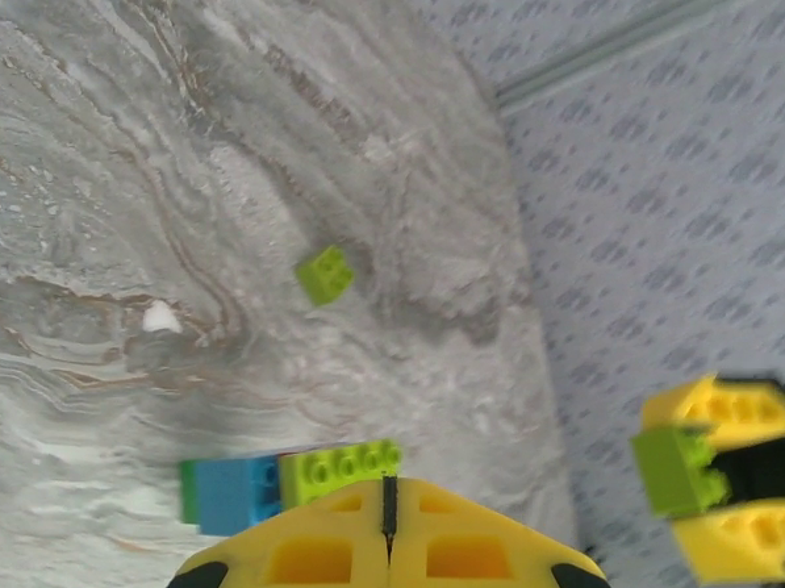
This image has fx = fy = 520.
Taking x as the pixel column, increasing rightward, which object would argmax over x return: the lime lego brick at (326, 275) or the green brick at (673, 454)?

the green brick

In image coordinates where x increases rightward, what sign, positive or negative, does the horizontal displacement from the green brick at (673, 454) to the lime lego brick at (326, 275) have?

negative

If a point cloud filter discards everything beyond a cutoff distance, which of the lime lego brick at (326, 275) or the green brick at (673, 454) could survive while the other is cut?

the green brick

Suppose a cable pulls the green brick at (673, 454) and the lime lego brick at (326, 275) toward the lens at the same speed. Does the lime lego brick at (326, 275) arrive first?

no

